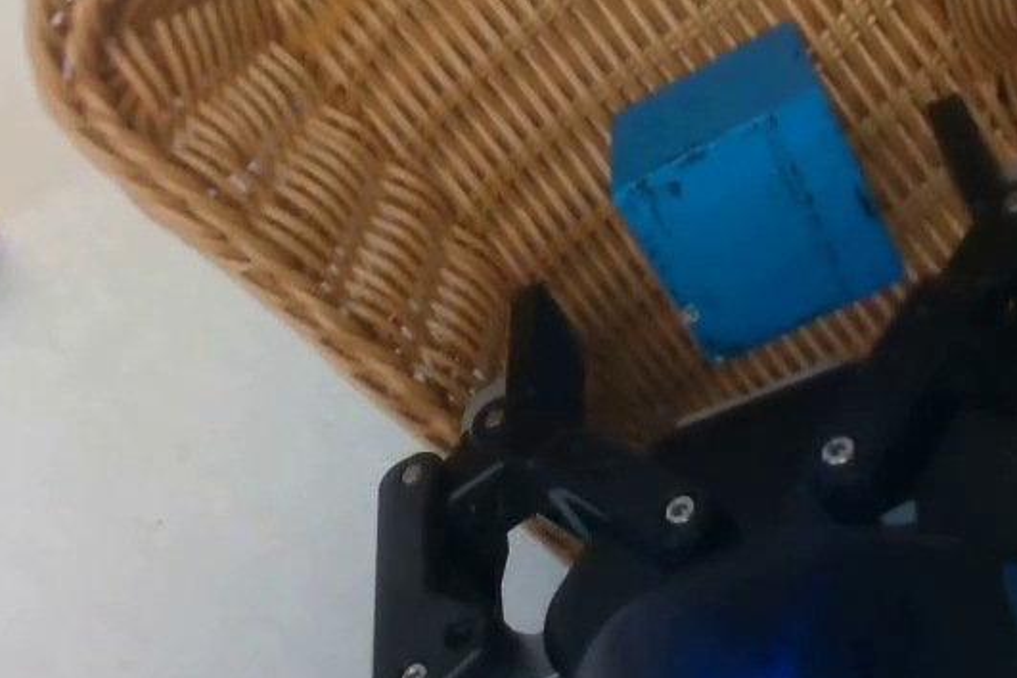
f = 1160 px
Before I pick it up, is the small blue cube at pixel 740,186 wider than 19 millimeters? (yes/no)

Yes.

